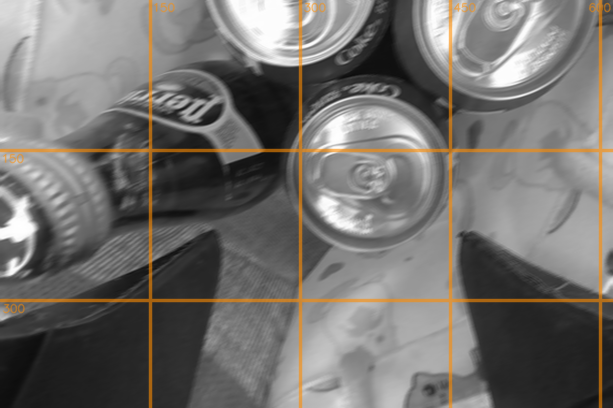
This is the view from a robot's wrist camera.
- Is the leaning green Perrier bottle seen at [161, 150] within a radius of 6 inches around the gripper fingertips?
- Yes
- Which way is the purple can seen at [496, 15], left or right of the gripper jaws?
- Right
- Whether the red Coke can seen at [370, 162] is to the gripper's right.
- Yes
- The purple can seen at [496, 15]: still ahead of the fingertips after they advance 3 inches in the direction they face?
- No
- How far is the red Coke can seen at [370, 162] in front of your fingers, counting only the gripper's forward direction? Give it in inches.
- 0.5 inches
